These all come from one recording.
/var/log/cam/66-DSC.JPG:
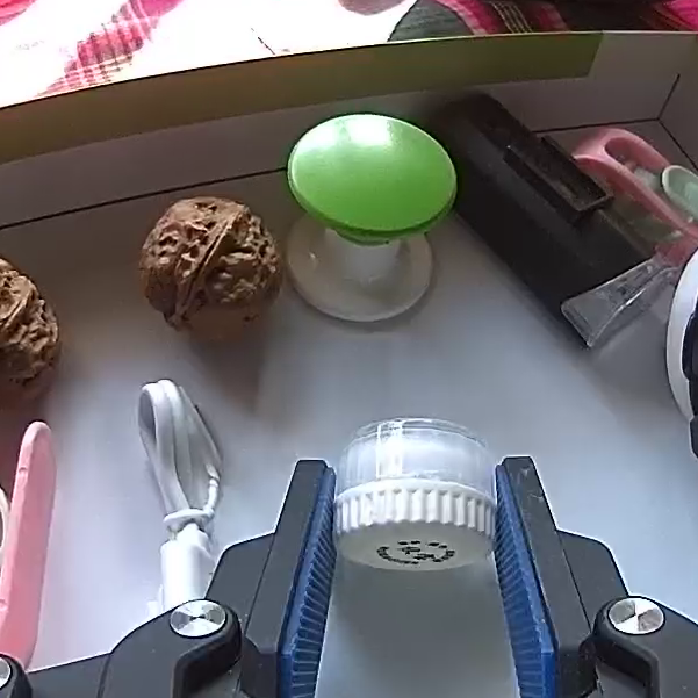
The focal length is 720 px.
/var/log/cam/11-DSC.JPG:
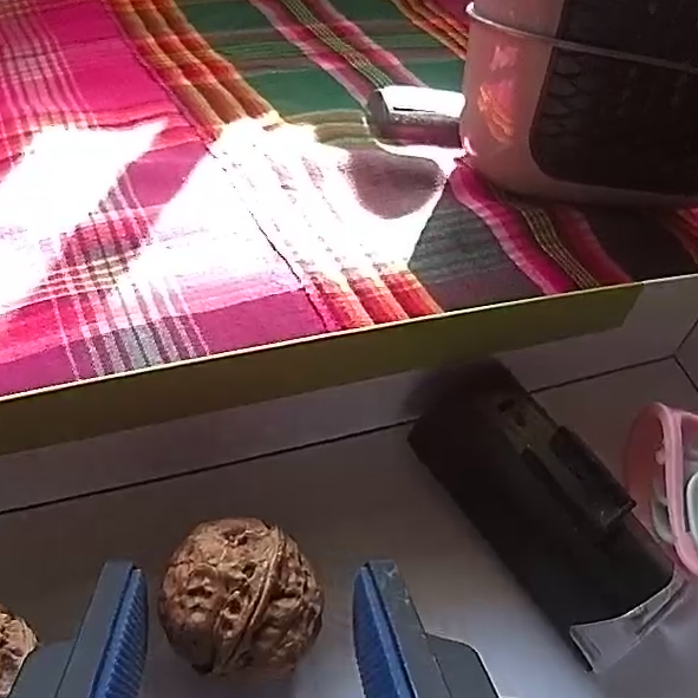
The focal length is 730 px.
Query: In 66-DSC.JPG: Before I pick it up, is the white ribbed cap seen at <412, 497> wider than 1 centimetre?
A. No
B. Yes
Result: B
